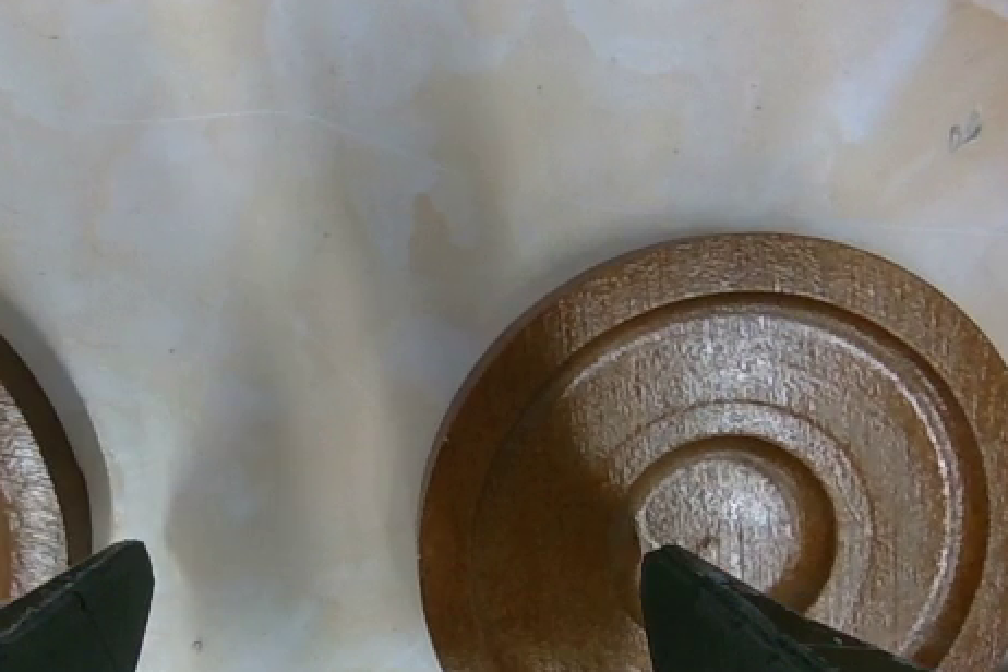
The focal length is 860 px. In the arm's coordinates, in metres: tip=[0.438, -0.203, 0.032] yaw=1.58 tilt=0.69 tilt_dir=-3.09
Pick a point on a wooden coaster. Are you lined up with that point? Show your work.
Wooden coaster: pixel (775, 404)
Going straight down, the gripper lands at: (399, 550)
Error right in the picture ≈ 0.064 m
Error up in the picture ≈ 0.028 m
Picture right, in the arm's axes = (cos(yaw), sin(yaw)) = (cos(1.58), sin(1.58)) = (-0.009, 1.000)
Picture up, in the arm's axes = (-sin(yaw), cos(yaw)) = (-1.000, -0.009)
Move = error right × picture right + error up × picture up = 0.064 × (-0.009, 1.000) + 0.028 × (-1.000, -0.009) = (-0.029, 0.064) m
Goal = tip + move = (0.438, -0.203) + (-0.029, 0.064) = (0.409, -0.139) m
Length of the move = √((-0.029)² + 0.064²) = 0.070 m
Lined up (within 0.02 m)? 0.070 ≥ 0.02, so no
